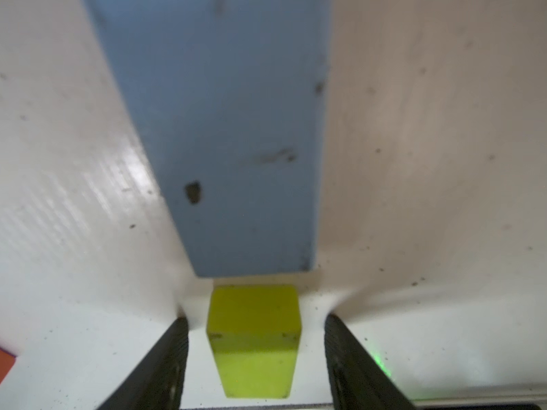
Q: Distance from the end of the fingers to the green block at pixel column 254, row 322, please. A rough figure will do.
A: approx. 3cm
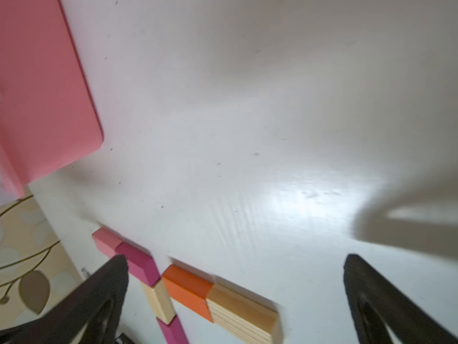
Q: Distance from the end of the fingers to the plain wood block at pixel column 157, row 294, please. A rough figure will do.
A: approx. 20cm
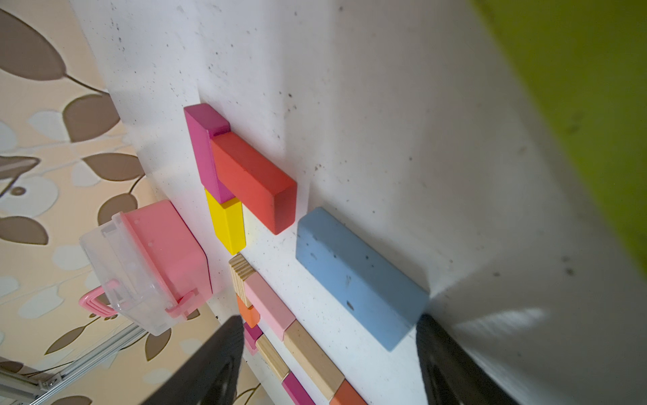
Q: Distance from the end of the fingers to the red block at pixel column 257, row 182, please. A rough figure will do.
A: approx. 7cm
